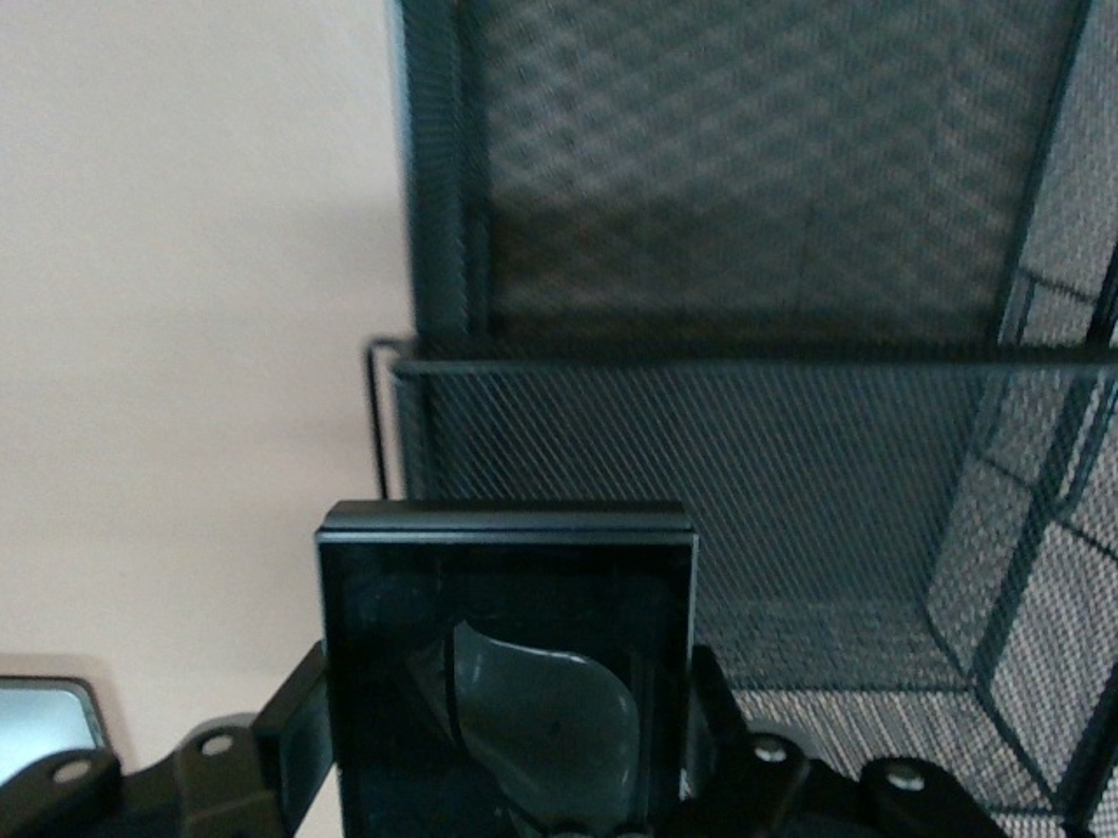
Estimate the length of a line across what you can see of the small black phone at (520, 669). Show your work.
Physical size ≈ 7.3 cm
Edge pixels: (329, 669), (687, 669)
Size in pixels = 687 - 329 = 358 px
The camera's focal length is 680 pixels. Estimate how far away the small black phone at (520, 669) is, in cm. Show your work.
Distance from the camera = focal length · physical size / size in pixels = 680 · 7.3 / 358 = 13.9 cm
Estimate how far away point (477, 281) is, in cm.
30.0
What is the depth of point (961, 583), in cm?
33.7
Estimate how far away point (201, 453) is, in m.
0.343
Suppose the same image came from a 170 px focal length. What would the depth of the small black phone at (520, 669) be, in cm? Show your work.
Distance from the camera = focal length · physical size / size in pixels = 170 · 7.3 / 358 = 3.5 cm
